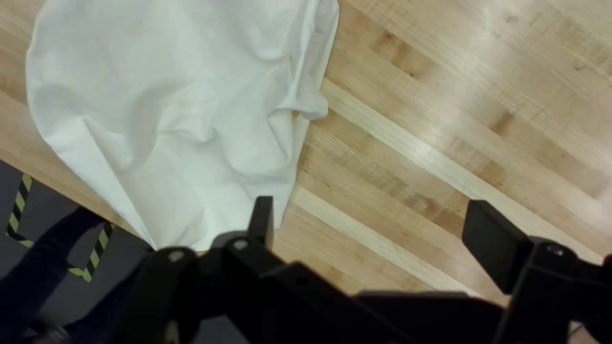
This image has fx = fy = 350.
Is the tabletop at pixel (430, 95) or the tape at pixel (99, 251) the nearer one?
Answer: The tabletop
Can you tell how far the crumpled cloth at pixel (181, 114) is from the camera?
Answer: 40.3 centimetres
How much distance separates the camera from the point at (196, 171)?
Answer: 43.3 centimetres
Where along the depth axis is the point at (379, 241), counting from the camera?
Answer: 47.4 centimetres
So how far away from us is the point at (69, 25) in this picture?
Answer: 31.2 centimetres
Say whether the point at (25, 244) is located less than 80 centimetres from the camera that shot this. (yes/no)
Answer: No
